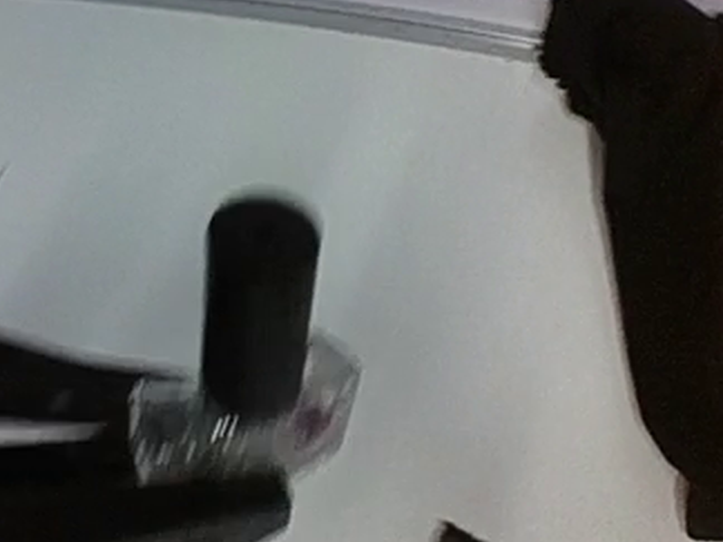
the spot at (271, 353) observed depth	11.6 centimetres.
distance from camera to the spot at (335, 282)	43.6 centimetres.
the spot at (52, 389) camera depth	12.2 centimetres.
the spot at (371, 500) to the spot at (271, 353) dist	27.6 centimetres.
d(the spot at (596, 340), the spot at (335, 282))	14.9 centimetres.
